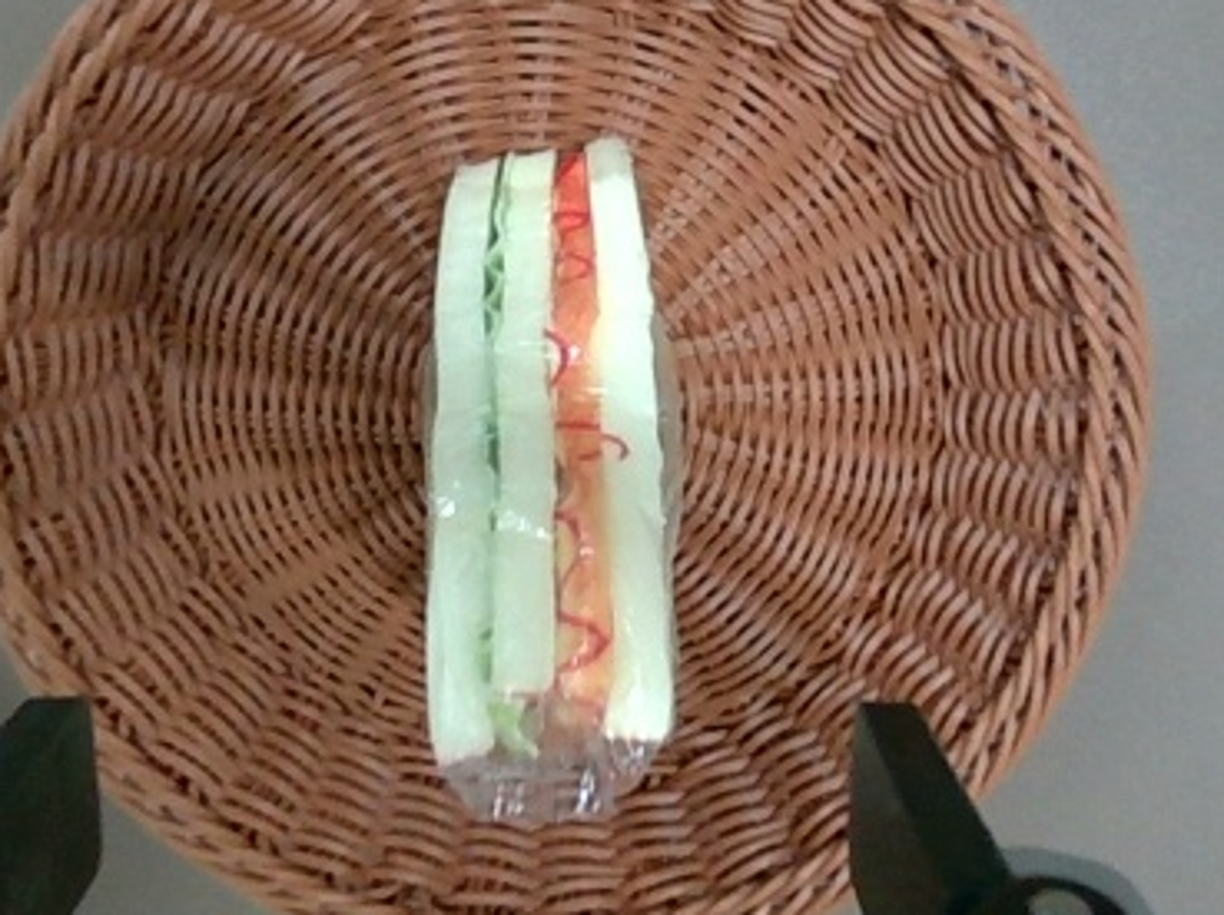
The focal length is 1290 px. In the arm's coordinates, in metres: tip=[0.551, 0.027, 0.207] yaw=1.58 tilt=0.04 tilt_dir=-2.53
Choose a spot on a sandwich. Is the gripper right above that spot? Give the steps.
Sandwich: pixel (548, 492)
Where the gripper would land: (528, 498)
Error right in the image ≈ 0.004 m
Error up in the image ≈ 0.001 m
Image right, in the arm's axes = (cos(yaw), sin(yaw)) = (cos(1.58), sin(1.58)) = (-0.009, 1.000)
Image up, in the arm's axes = (-sin(yaw), cos(yaw)) = (-1.000, -0.009)
Move = error right × image right + error up × image up = 0.004 × (-0.009, 1.000) + 0.001 × (-1.000, -0.009) = (-0.001, 0.004) m
Goal = tip + move = (0.551, 0.027) + (-0.001, 0.004) = (0.550, 0.031) m
Distance to move = √((-0.001)² + 0.004²) = 0.004 m
Lined up (within 0.02 m)? 0.004 < 0.02, so yes
